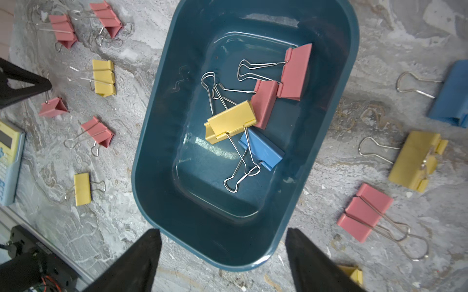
[request] Turning the picture 90 degrees anticlockwise into portrait, which half would hold the yellow binder clip at 415,164, the bottom or top?
A) top
B) bottom
[reply] A) top
[request] Starting a slow downward pan at the top of the picture, which would a viewer see before the other: the pink clip at 295,68 or the yellow binder clip at 415,164?
A) the pink clip
B) the yellow binder clip
[reply] A) the pink clip
[request] Measuring horizontal pixel position from the image's left edge, is the yellow binder clip at 415,164 farther from that edge than the pink clip at 295,68?
A) no
B) yes
[reply] B) yes
[request] If this photo were flipped upside down, would the yellow binder clip at 415,164 appear above the pink clip at 295,68?
A) yes
B) no
[reply] A) yes
